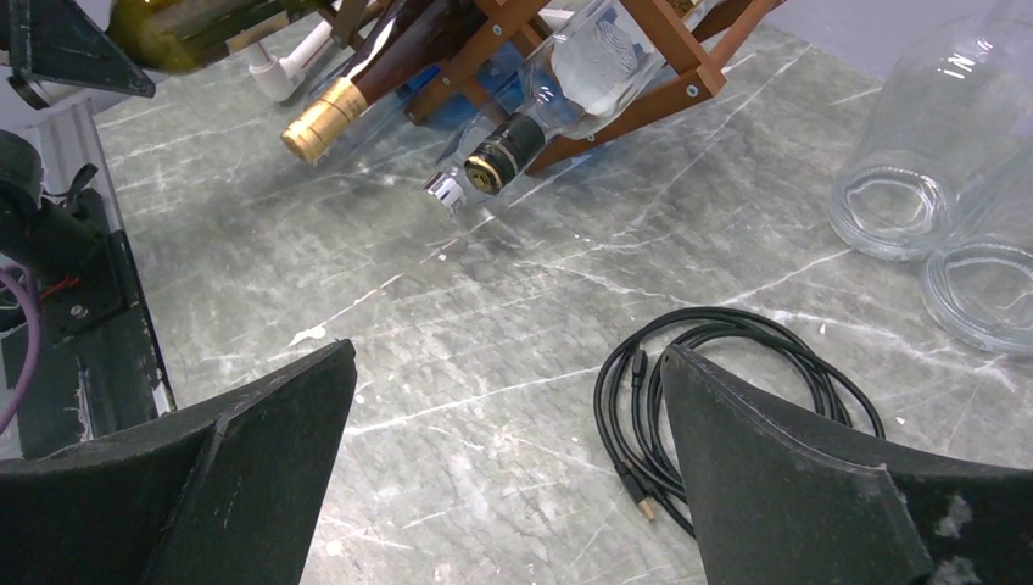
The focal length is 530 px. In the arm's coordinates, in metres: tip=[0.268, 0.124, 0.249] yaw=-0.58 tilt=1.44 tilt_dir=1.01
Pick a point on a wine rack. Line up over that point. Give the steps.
Wine rack: at (514, 24)
Spot straight below the gripper: (570, 511)
Error right in the image ~ -0.015 m
Error up in the image ~ 0.297 m
Image right, in the arm's axes = (cos(yaw), sin(yaw)) = (cos(-0.58), sin(-0.58)) = (0.836, -0.548)
Image up, in the arm's axes = (-sin(yaw), cos(yaw)) = (0.548, 0.836)
Move = error right * image right + error up * image up = -0.015 * (0.836, -0.548) + 0.297 * (0.548, 0.836) = (0.150, 0.257) m
New position = tip + move = (0.268, 0.124) + (0.150, 0.257) = (0.418, 0.381) m
Distance to move = sqrt(0.150**2 + 0.257**2) = 0.298 m
Already lined up (within 0.02 m)? 0.298 >= 0.02, so no
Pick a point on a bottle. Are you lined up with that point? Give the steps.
Bottle: at (424, 29)
Spot straight below the gripper: (570, 511)
Error right in the image ~ -0.087 m
Error up in the image ~ 0.323 m
Image right, in the arm's axes = (cos(yaw), sin(yaw)) = (cos(-0.58), sin(-0.58)) = (0.836, -0.548)
Image up, in the arm's axes = (-sin(yaw), cos(yaw)) = (0.548, 0.836)
Move = error right * image right + error up * image up = -0.087 * (0.836, -0.548) + 0.323 * (0.548, 0.836) = (0.104, 0.318) m
New position = tip + move = (0.268, 0.124) + (0.104, 0.318) = (0.372, 0.442) m
Distance to move = sqrt(0.104**2 + 0.318**2) = 0.335 m
Lined up (within 0.02 m)? 0.335 >= 0.02, so no
